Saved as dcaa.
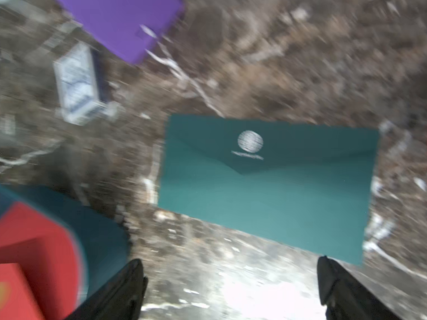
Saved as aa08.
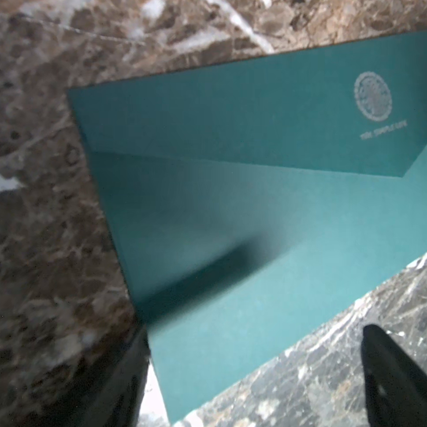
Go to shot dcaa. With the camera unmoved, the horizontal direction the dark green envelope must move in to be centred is left.
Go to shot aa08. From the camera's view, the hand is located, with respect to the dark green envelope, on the left.
